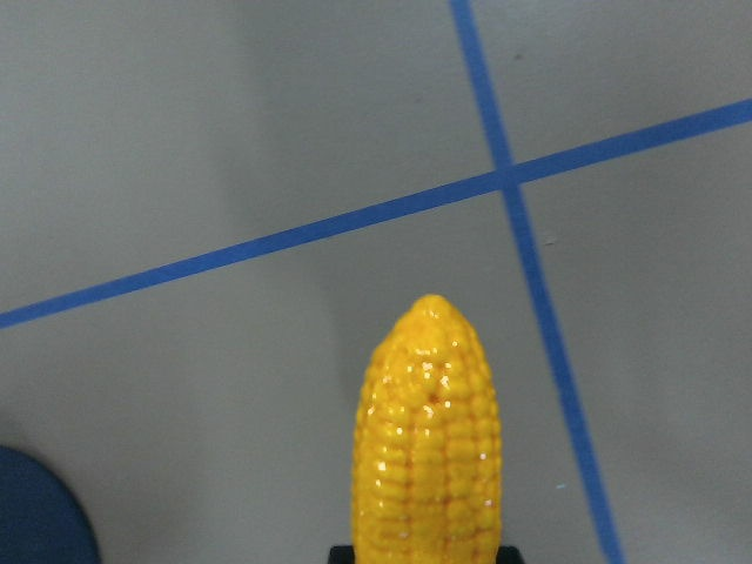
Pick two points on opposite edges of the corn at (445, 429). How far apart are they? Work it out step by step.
Real size ≈ 3.9 cm
Opposite edges: (355, 429), (499, 429)
Size in pixels = 499 - 355 = 144 px
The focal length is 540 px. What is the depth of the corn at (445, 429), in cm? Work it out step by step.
Distance = focal length * real size / size in pixels = 540 * 3.9 / 144 = 14.6 cm
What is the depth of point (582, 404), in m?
0.280
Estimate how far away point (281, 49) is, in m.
0.304
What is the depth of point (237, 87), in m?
0.313
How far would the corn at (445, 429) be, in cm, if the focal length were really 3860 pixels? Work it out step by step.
Distance = focal length * real size / size in pixels = 3860 * 3.9 / 144 = 104.5 cm
